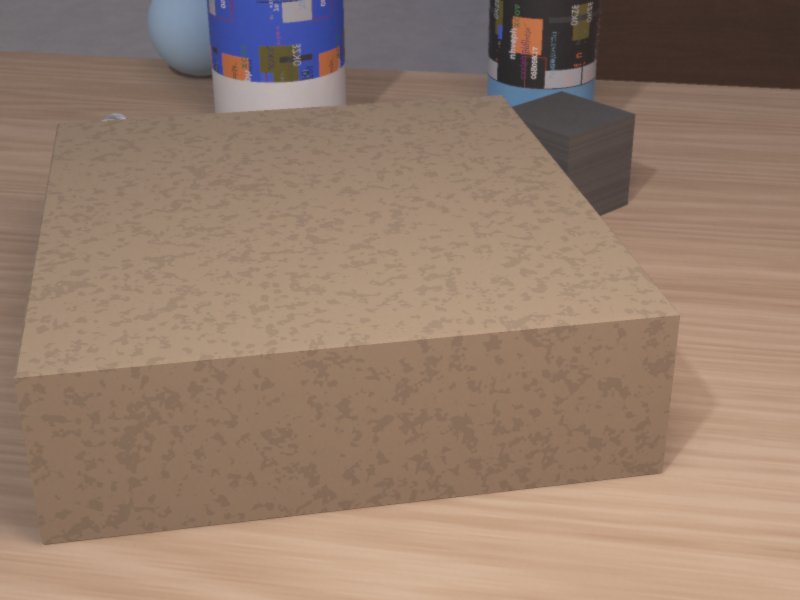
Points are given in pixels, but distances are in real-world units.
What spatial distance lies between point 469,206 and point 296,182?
7.2 cm

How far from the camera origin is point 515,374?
39.6 cm

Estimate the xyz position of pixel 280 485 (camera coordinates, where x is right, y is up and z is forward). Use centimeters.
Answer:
(-3.8, -5.9, 39.9)

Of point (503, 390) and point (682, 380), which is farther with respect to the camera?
point (682, 380)

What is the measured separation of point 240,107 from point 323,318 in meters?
0.33

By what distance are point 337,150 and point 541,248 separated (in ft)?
0.41

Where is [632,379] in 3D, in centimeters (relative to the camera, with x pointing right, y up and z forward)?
(7.5, -2.6, 40.5)

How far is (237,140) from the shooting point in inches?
21.15

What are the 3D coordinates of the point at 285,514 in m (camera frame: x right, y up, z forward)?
(-0.037, -0.069, 0.404)

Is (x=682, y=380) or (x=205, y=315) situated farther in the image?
(x=682, y=380)

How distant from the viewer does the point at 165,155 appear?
0.52m

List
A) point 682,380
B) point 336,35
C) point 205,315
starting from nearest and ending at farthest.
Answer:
point 205,315, point 682,380, point 336,35

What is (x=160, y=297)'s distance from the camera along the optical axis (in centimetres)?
40.8

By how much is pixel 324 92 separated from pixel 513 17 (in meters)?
0.11

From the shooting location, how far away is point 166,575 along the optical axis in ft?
1.25

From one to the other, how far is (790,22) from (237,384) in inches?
79.57

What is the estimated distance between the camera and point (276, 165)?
511mm

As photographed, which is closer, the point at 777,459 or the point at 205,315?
the point at 205,315

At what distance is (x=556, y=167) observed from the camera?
0.51m

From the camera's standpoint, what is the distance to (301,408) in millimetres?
387

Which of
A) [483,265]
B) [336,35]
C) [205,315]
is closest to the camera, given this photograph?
[205,315]

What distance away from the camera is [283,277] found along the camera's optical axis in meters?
0.42

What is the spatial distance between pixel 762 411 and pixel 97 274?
244 mm
